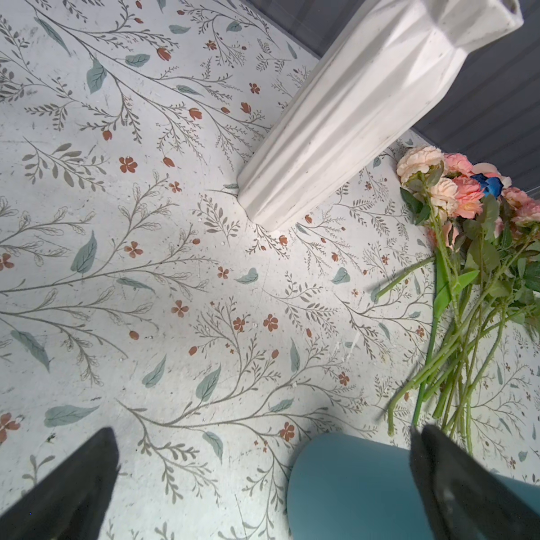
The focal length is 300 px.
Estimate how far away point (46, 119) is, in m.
0.259
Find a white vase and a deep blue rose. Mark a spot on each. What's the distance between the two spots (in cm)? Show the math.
White vase: at (384, 74), depth ≈ 18.6 cm
Deep blue rose: at (492, 186), depth ≈ 54.2 cm
Difference in the image plane ≈ 33.4 cm
Depth difference = 54.2 - 18.6 = 35.6 cm
Total distance = √(difference in the image plane² + depth difference²) = √(33.4² + 35.6²) = 48.8 cm
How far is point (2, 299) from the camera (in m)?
0.209
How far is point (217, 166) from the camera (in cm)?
33.5
